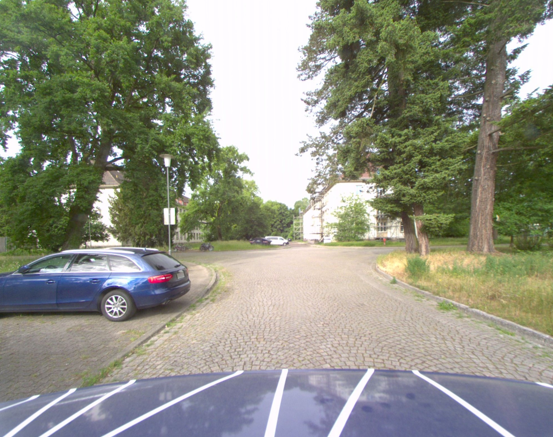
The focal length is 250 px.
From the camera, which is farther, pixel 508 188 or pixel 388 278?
pixel 508 188

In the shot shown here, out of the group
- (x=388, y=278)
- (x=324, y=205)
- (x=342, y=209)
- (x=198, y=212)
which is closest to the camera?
(x=388, y=278)

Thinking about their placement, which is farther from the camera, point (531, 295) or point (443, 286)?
point (443, 286)

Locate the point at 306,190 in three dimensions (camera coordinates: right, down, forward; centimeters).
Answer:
(220, -201, 1869)

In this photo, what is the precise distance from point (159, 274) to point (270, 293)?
343 centimetres

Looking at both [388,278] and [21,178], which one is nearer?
[388,278]

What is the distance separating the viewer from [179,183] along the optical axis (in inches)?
1116

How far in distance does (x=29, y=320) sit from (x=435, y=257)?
1487 centimetres

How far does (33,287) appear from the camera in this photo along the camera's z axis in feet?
16.5

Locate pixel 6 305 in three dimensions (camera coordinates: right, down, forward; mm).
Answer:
(-5245, 1701, 5011)

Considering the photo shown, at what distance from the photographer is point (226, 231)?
55.9 meters

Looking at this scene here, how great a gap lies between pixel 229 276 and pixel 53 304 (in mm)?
7007

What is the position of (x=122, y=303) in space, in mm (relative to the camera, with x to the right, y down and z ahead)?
(-2984, 1650, 4921)

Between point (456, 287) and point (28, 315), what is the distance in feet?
31.7

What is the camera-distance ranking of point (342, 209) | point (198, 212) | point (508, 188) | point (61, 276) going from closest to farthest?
point (61, 276)
point (508, 188)
point (342, 209)
point (198, 212)

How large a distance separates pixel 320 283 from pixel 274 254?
1554 centimetres

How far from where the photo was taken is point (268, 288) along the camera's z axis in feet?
27.8

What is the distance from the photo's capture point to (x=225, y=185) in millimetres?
55222

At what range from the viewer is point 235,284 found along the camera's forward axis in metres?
9.52

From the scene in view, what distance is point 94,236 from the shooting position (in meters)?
37.7

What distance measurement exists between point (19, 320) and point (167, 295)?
280cm

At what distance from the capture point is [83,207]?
55.8ft

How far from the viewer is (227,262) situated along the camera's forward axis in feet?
60.8
